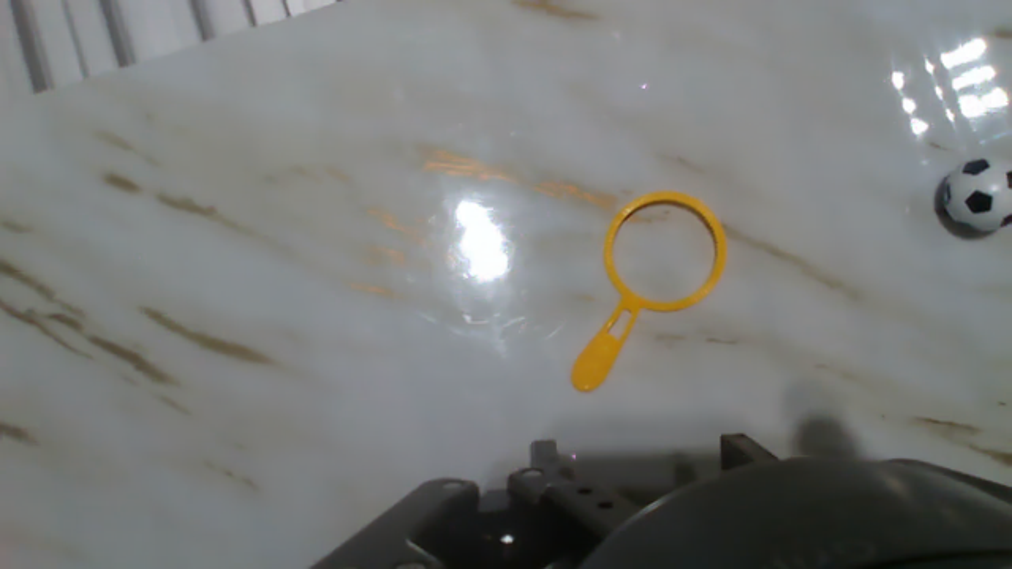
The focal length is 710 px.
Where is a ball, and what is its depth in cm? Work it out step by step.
Location: (978, 182)
Opposite edges: (976, 160), (976, 229)
Apparent span = 229 - 160 = 69 px
Real span ≈ 3.3 cm
Depth = focal length × real span / apparent span = 710 × 3.3 / 69 = 34.0 cm
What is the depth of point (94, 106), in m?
0.363
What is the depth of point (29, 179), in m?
0.360
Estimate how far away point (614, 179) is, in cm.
36.1
